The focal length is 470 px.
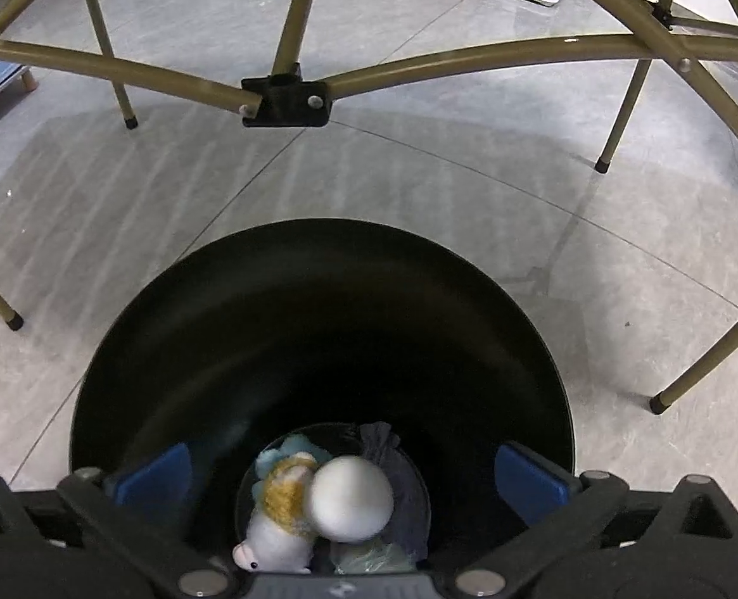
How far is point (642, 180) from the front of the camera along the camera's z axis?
71.6 cm

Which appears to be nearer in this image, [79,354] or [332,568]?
[332,568]

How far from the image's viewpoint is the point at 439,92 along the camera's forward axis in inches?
31.80

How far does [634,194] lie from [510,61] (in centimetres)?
61.0

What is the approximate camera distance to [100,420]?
0.187m

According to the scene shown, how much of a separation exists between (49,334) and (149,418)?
0.386 m

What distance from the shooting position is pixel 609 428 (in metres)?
0.464

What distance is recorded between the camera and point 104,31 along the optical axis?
565 millimetres

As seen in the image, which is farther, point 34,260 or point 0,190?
point 0,190

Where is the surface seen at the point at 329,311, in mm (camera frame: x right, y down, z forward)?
(-24, 7, 285)

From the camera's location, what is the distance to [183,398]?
0.874ft

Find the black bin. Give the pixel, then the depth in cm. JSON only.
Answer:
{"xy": [324, 321], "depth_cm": 29.3}

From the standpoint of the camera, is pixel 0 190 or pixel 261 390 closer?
pixel 261 390

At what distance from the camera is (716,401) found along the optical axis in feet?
1.594

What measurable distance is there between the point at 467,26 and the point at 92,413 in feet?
3.841

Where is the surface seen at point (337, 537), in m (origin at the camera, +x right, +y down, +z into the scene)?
(-0.021, 0.164, 0.296)

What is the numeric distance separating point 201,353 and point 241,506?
0.206m

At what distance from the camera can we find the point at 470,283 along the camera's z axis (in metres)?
0.229
